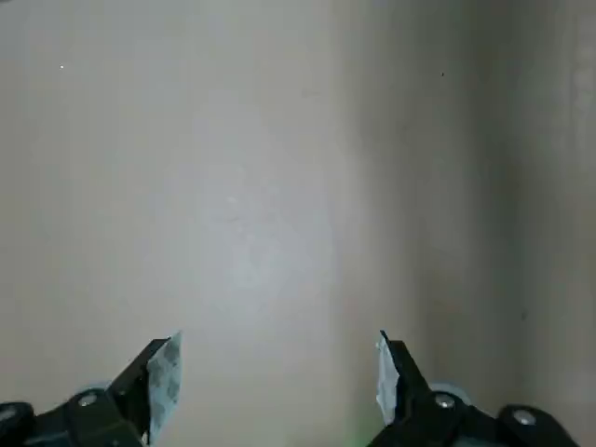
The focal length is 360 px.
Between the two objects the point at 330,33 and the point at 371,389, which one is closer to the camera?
the point at 330,33

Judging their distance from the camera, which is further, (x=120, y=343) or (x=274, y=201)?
(x=120, y=343)

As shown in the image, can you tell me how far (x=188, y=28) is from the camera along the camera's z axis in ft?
1.65

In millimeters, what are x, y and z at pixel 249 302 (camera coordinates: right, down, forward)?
(-83, 121, 594)

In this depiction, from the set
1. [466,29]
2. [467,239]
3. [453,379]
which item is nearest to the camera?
[466,29]

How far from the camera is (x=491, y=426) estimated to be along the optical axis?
93 mm

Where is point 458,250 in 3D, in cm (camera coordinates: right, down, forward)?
(24.5, 3.3, 55.5)

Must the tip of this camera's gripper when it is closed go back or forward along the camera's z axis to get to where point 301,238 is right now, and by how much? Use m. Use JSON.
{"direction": "forward", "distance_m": 0.409}

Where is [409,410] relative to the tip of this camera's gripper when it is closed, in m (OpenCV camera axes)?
(0.040, 0.002, -0.052)

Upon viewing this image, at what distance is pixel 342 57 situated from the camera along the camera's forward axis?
0.50 meters

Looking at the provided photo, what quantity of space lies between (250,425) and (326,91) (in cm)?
58.2

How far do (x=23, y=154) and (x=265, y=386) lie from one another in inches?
21.42

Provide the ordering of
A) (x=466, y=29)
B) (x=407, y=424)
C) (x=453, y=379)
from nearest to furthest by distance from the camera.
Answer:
(x=407, y=424)
(x=466, y=29)
(x=453, y=379)

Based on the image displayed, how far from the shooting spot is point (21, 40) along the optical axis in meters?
0.52

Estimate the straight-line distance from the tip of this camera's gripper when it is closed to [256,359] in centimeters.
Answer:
49.9

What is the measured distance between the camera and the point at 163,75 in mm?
519

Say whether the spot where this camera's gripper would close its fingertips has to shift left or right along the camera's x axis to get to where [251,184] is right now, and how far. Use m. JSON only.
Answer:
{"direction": "left", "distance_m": 0.064}

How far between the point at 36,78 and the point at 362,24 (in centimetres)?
47.9

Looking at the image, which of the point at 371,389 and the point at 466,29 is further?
the point at 371,389

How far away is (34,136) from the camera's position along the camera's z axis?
0.55 metres

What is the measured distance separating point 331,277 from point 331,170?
0.554 feet

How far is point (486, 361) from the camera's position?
59.6 centimetres

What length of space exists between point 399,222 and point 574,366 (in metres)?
0.39

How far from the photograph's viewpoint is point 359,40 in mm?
494

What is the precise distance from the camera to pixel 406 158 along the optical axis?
0.53 metres

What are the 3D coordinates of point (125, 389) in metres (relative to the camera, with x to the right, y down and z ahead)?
(-0.052, 0.048, 0.106)

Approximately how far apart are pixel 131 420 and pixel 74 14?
59.9 cm
